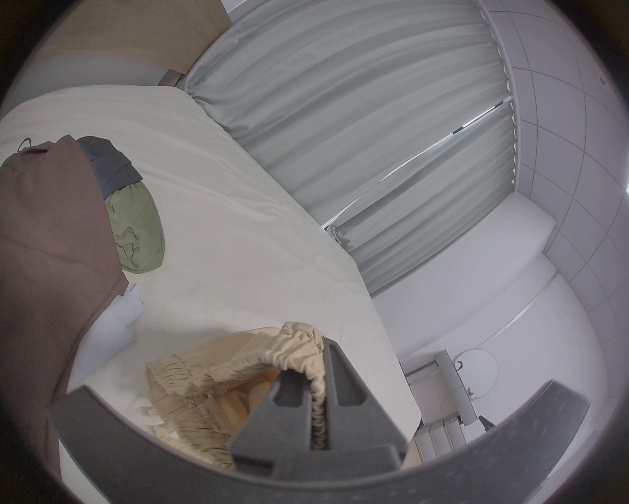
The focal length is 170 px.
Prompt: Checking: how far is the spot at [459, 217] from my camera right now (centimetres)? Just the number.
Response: 157.0

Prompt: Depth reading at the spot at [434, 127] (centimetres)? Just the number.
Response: 95.2

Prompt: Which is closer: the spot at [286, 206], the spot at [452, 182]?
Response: spot at [286, 206]

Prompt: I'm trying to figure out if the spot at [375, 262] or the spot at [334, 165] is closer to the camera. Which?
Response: spot at [334, 165]

